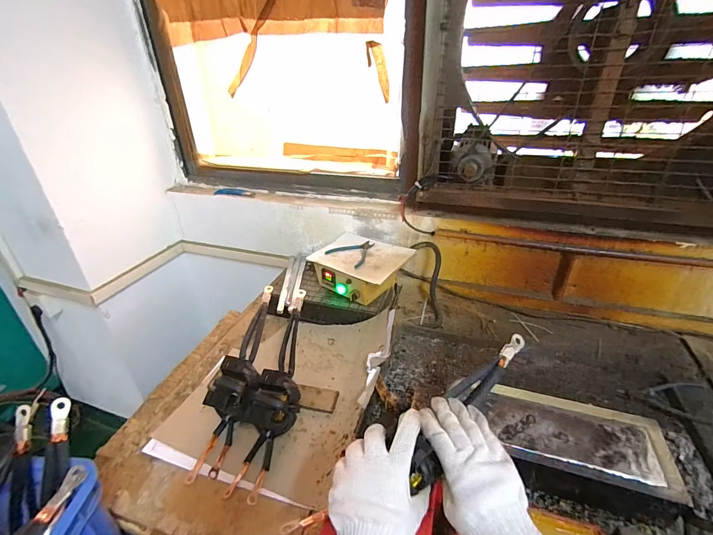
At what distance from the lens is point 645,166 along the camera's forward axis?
807 millimetres

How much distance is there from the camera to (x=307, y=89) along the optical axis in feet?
3.336

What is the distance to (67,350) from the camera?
1294mm

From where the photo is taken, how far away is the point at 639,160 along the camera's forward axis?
80.8 cm

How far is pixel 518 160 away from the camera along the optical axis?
0.928m

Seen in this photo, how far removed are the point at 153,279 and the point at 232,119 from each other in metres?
0.631

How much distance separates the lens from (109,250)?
43.37 inches

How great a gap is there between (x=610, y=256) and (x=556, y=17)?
58.9cm

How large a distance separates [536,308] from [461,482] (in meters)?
0.746

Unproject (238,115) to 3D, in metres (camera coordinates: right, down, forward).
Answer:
(-0.378, -0.486, 1.115)

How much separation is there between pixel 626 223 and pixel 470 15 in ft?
2.355

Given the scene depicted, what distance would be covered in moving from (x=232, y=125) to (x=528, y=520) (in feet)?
3.981

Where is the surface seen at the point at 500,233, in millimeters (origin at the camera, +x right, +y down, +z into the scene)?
(394, -93, 954)

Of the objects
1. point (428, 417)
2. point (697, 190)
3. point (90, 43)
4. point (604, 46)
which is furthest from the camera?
point (90, 43)

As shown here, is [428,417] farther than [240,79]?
No

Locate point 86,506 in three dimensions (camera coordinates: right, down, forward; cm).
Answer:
(-37.4, 33.0, 48.2)

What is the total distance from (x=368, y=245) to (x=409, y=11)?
1.943ft

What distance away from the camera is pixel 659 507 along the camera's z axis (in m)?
0.495

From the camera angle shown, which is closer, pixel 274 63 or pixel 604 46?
pixel 604 46

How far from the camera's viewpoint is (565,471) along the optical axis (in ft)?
1.698

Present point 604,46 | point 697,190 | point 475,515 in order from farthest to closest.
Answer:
point 697,190, point 604,46, point 475,515

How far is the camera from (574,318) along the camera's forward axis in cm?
95.2

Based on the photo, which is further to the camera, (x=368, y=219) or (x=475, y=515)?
(x=368, y=219)
